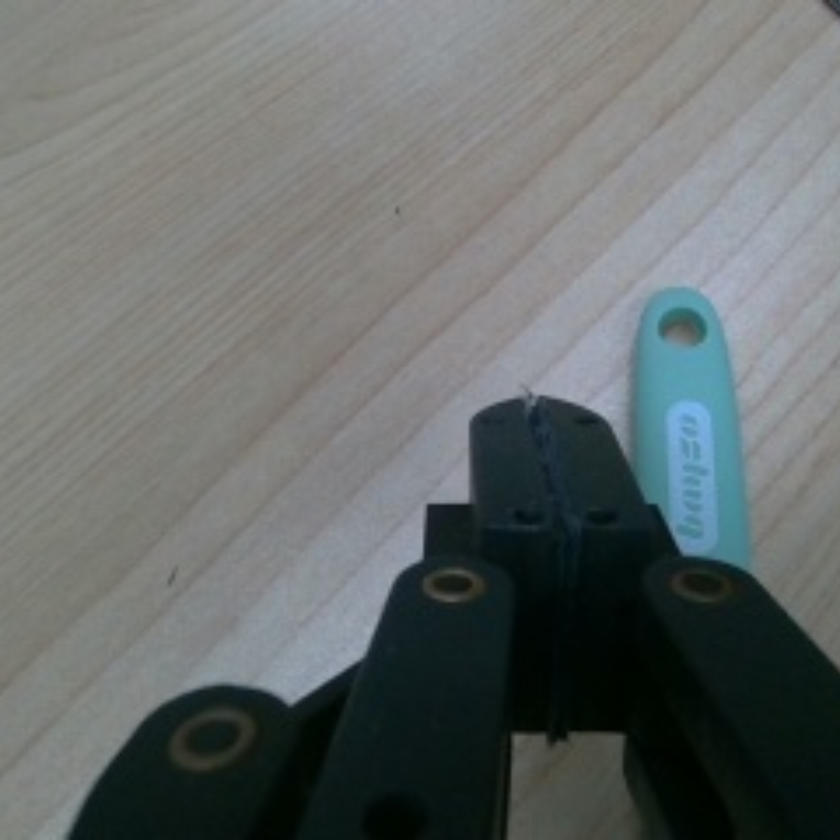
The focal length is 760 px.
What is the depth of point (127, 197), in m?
0.160
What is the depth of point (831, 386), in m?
0.129
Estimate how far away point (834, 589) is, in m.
0.118
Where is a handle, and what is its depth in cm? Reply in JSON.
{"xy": [691, 460], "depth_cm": 12.2}
